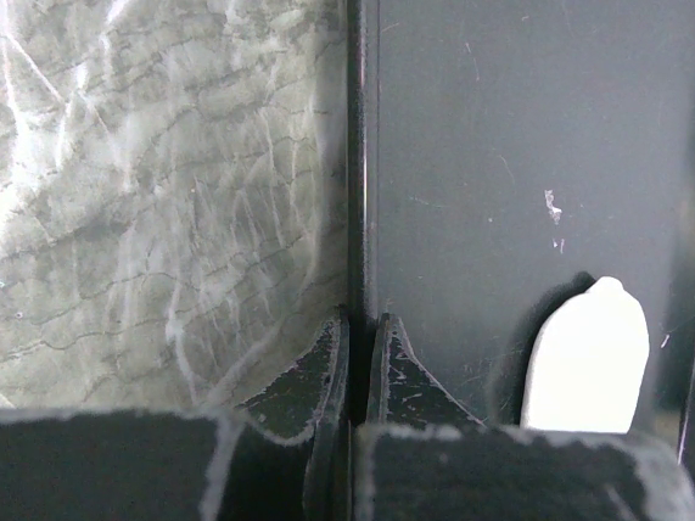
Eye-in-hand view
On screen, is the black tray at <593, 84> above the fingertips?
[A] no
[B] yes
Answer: B
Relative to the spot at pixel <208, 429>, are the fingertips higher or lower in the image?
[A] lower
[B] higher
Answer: B
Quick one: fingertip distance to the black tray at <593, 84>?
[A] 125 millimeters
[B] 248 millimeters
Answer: A
